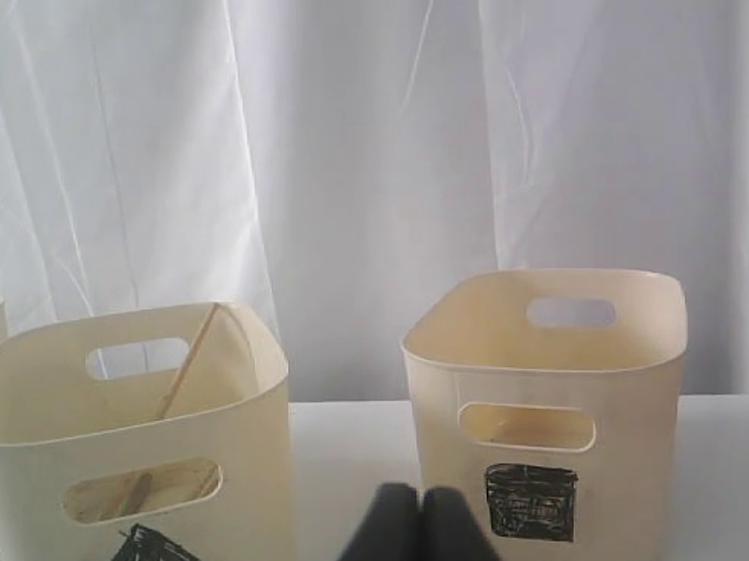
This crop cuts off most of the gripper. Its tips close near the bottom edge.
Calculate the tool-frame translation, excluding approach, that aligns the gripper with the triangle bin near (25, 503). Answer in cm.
left 19.8, then down 14.4
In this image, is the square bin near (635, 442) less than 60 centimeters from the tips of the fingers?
Yes.
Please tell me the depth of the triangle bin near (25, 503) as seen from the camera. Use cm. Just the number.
38.9
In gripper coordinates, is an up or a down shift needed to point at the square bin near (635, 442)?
down
